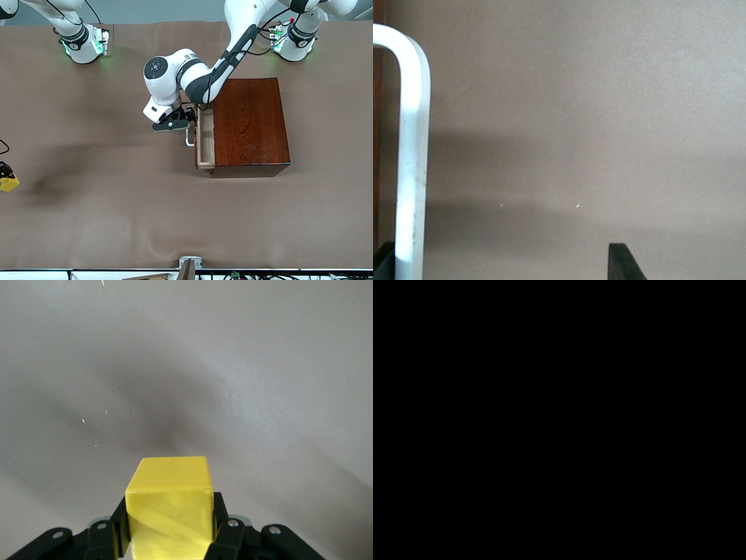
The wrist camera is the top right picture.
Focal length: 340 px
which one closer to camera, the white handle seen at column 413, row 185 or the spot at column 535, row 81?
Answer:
The white handle seen at column 413, row 185.
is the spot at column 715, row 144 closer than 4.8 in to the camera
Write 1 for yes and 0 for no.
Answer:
0
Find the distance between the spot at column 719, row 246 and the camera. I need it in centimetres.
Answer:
27.8 cm.
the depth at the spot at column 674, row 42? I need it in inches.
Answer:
10.3 in.
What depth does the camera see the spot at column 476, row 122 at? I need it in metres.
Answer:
0.271 m.
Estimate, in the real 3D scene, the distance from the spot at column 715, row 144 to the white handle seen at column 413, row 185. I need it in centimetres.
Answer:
22.5 cm.
